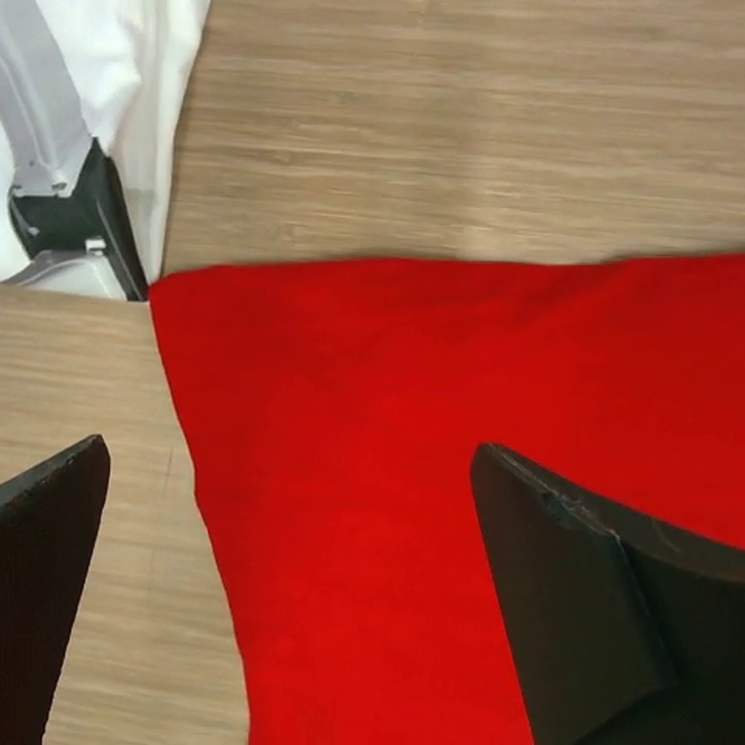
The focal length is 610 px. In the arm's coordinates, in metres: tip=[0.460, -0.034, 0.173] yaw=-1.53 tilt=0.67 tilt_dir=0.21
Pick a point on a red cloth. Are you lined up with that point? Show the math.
Red cloth: pixel (340, 388)
Going straight down, the gripper lands at: (339, 343)
Error right in the image ~ 0.001 m
Error up in the image ~ -0.023 m
Image right, in the arm's axes = (cos(yaw), sin(yaw)) = (cos(-1.53), sin(-1.53)) = (0.041, -0.999)
Image up, in the arm's axes = (-sin(yaw), cos(yaw)) = (0.999, 0.041)
Move = error right * image right + error up * image up = 0.001 * (0.041, -0.999) + (-0.023) * (0.999, 0.041) = (-0.023, -0.002) m
Goal = tip + move = (0.460, -0.034) + (-0.023, -0.002) = (0.437, -0.036) m
Distance to move = sqrt((-0.023)**2 + (-0.002)**2) = 0.023 m
Lined up (within 0.02 m)? 0.023 >= 0.02, so no
